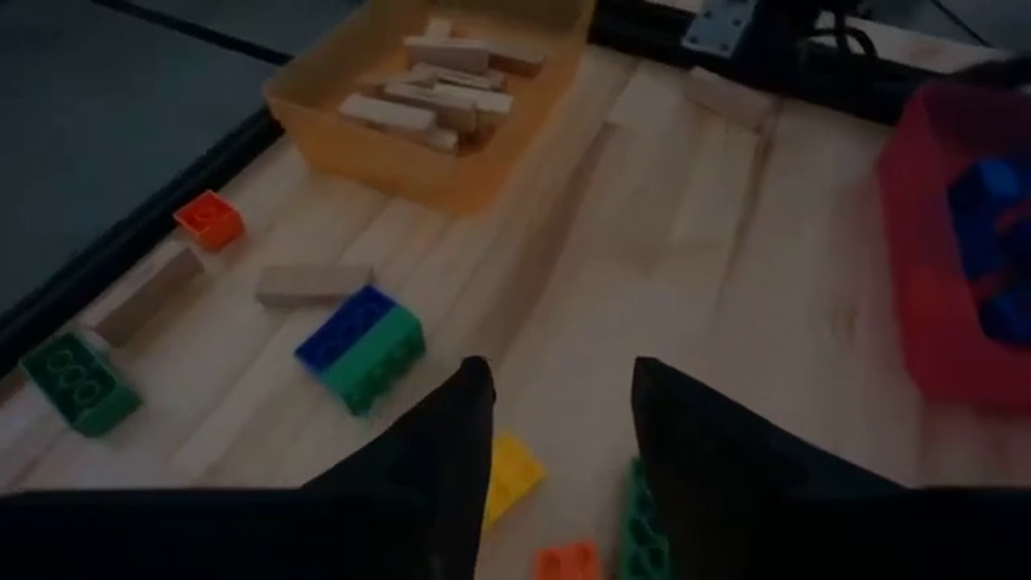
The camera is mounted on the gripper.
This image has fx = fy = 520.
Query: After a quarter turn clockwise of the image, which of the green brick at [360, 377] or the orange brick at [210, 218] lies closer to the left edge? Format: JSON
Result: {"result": "the green brick"}
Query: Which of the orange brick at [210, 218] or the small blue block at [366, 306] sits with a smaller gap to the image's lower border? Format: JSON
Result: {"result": "the small blue block"}
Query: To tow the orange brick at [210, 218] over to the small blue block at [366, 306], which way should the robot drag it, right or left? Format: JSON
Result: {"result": "right"}
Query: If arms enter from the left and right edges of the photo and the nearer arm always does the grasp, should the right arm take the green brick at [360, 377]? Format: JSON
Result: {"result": "no"}
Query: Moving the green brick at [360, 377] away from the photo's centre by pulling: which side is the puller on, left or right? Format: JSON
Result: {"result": "left"}
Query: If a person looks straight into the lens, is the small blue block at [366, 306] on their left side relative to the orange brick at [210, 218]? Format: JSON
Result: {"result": "yes"}
